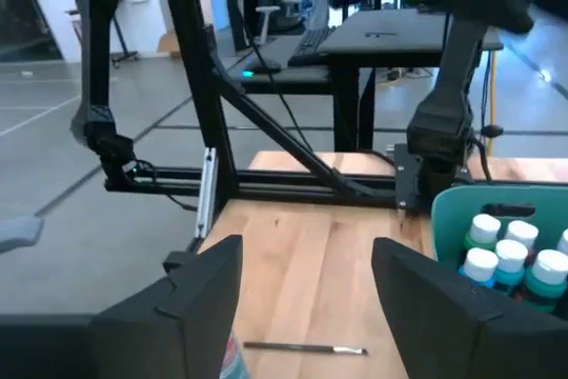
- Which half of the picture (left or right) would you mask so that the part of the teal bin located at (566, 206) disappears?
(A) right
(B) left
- (A)
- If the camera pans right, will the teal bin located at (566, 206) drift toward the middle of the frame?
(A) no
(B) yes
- (B)
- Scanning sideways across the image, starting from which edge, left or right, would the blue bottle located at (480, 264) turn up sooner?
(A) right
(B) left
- (A)
